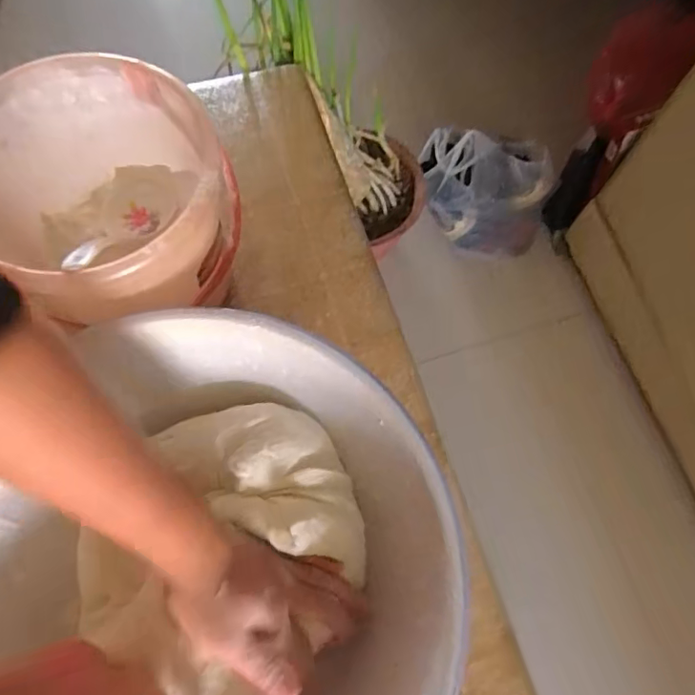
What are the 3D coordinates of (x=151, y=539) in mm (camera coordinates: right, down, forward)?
(-123, 120, 331)

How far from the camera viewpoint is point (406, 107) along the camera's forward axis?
6.594 feet

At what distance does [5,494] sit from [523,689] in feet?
1.516

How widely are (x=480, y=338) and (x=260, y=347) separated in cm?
73.8

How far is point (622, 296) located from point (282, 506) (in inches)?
37.38

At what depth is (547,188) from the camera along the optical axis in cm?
105.0

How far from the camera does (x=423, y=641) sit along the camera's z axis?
0.367 meters

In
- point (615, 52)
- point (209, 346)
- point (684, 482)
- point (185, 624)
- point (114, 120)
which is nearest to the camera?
point (185, 624)

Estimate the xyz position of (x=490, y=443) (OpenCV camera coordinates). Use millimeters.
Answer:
(302, 203, 1125)

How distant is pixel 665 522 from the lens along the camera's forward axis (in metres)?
1.035

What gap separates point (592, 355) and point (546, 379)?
122mm

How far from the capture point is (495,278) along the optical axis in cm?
111.8

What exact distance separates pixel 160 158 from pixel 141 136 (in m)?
0.029

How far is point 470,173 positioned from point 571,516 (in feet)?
2.365

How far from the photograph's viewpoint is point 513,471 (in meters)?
1.112

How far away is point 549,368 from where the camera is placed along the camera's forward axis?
1.089 metres

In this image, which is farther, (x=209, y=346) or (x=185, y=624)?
(x=209, y=346)

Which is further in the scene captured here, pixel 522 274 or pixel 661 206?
pixel 522 274

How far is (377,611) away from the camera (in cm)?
41.2

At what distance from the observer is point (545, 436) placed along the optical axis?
110.5 centimetres

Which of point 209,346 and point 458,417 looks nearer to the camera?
point 209,346

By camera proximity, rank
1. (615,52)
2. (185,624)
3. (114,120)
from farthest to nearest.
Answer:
1. (615,52)
2. (114,120)
3. (185,624)

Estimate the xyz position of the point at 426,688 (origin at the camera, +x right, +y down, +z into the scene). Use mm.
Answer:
(51, 222, 344)
